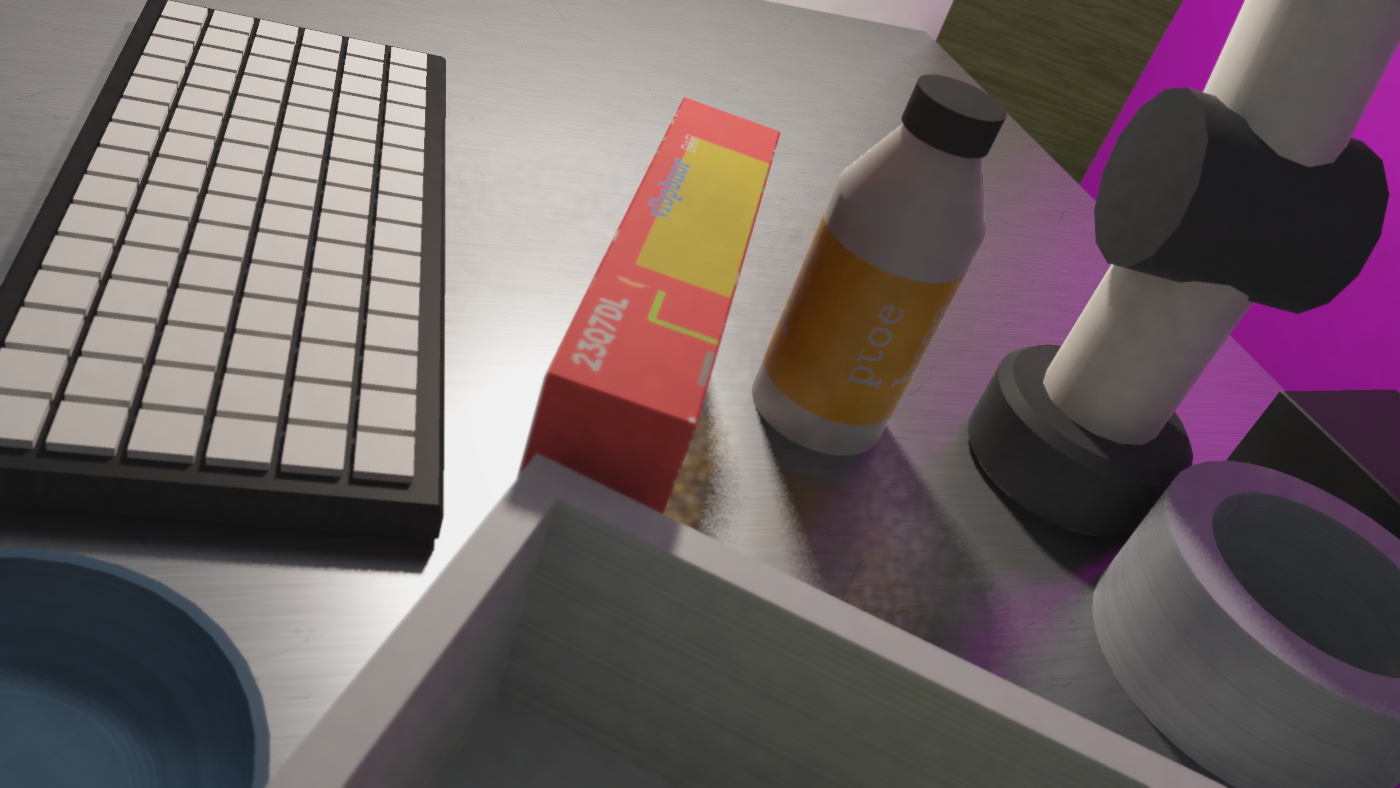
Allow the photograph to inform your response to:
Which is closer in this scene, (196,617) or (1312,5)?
(196,617)

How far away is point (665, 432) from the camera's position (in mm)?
252

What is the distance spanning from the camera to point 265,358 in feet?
1.106

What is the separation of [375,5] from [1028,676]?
0.467 meters

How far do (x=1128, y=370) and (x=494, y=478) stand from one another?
21.9 cm

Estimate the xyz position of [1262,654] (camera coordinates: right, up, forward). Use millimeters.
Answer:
(160, -74, 322)

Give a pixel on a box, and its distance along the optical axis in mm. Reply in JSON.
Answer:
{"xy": [656, 311], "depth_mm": 280}

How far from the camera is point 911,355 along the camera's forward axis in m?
0.390

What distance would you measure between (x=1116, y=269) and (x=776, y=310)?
141 millimetres

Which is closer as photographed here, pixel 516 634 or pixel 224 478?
pixel 516 634

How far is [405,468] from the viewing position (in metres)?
0.319

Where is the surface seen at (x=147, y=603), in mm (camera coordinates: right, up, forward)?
(-127, -48, 260)

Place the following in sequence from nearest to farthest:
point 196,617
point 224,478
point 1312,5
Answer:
point 196,617 < point 224,478 < point 1312,5

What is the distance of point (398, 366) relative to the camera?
13.86 inches

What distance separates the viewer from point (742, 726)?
0.861 feet

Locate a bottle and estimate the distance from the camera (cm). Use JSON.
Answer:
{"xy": [881, 272], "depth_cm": 36.5}

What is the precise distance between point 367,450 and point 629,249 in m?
0.096

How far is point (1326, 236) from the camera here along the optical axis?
35.0 centimetres

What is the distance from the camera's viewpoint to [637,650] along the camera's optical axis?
26.1 cm
